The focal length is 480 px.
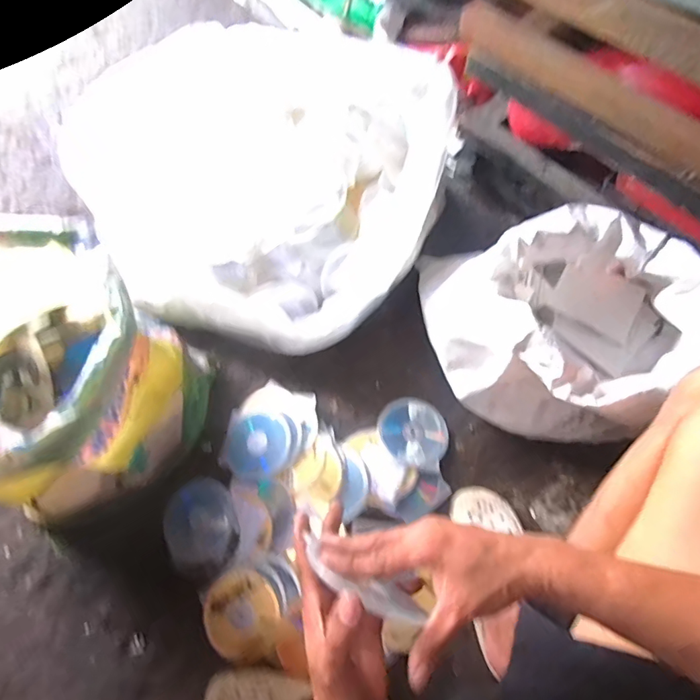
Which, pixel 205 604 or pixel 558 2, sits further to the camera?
pixel 205 604

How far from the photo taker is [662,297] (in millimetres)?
699

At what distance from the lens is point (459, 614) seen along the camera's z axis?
35.4 cm

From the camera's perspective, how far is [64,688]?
0.68 m

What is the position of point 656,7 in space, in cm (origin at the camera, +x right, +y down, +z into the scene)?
(36.2, -40.4, 56.2)

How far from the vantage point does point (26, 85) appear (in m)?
1.20

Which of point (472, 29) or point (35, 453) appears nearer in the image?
point (35, 453)

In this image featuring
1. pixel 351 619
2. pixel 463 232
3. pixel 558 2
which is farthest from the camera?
pixel 463 232

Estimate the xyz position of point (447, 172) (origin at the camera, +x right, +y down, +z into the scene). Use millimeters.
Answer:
(203, -370, 995)

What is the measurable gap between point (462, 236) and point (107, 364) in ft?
2.65

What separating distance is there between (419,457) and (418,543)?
1.400 ft

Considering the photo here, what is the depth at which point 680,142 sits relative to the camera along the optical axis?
60.7 centimetres

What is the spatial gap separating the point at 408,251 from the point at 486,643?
0.54m

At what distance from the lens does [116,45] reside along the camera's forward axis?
1250 mm

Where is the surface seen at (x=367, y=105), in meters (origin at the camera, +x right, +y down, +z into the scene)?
(0.035, -0.473, 0.923)

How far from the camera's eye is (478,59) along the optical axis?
0.77 metres

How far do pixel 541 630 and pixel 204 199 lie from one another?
2.656 feet

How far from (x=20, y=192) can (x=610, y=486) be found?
126.4 centimetres

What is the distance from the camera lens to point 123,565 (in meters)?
0.74

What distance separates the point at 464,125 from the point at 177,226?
55.0 centimetres

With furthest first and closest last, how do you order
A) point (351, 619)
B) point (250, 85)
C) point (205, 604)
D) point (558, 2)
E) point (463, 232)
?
1. point (463, 232)
2. point (250, 85)
3. point (205, 604)
4. point (558, 2)
5. point (351, 619)

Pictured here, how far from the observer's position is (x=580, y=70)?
2.186ft

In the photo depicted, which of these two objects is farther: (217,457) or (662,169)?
(217,457)
